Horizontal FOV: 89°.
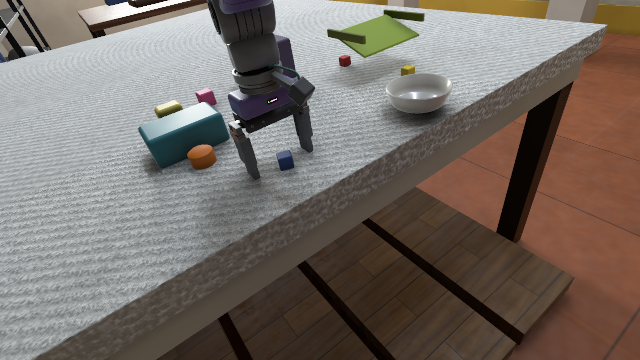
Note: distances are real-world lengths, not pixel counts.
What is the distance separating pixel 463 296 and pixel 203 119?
1025 millimetres

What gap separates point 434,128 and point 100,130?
0.75 meters

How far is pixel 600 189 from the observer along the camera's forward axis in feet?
4.90

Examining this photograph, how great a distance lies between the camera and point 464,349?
3.159 feet

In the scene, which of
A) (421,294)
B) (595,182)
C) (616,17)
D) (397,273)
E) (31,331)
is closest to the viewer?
(31,331)

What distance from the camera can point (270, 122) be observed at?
1.578 feet

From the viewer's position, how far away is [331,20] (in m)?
1.31

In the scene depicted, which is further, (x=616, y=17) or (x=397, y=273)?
(x=616, y=17)

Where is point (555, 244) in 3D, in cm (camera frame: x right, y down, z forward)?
(93.5, 25.6, 130.1)

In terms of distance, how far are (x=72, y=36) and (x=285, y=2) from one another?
592.8 centimetres

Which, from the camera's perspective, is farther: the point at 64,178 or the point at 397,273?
the point at 397,273

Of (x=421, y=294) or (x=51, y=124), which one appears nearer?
(x=51, y=124)

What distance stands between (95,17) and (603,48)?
428.4 centimetres

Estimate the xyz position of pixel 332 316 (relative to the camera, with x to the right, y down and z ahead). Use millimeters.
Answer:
(42, 459, 1103)

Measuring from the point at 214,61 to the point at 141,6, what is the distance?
2515 millimetres

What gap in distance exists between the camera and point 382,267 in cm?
122.7

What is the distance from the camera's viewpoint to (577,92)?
219.8cm

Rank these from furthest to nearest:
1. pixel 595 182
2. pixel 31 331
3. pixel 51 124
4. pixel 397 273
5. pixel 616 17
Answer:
pixel 616 17 → pixel 595 182 → pixel 397 273 → pixel 51 124 → pixel 31 331

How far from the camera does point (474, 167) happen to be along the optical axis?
174.3 cm

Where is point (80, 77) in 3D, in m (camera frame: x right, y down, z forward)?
(-0.863, -0.369, 1.181)

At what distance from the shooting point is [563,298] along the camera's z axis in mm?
1129

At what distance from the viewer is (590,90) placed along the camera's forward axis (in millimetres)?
2194

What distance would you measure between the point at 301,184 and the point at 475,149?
1.65 metres
